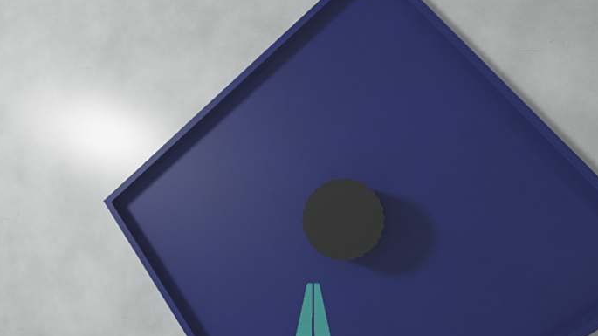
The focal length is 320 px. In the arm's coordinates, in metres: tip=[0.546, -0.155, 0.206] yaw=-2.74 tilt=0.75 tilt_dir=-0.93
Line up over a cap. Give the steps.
Cap: at (343, 219)
Where the gripper would land, going straight down: (345, 262)
Gap right in the image ≈ 0.002 m
Gap up in the image ≈ 0.033 m
Image right, in the arm's axes = (cos(yaw), sin(yaw)) = (cos(-2.74), sin(-2.74)) = (-0.920, -0.391)
Image up, in the arm's axes = (-sin(yaw), cos(yaw)) = (0.391, -0.920)
Move = gap right × image right + gap up × image up = 0.002 × (-0.920, -0.391) + 0.033 × (0.391, -0.920) = (0.011, -0.031) m
New position = tip + move = (0.546, -0.155) + (0.011, -0.031) = (0.557, -0.186) m
Distance to move = √(0.011² + (-0.031)²) = 0.033 m
Lined up already (within 0.02 m)? 0.033 ≥ 0.02, so no
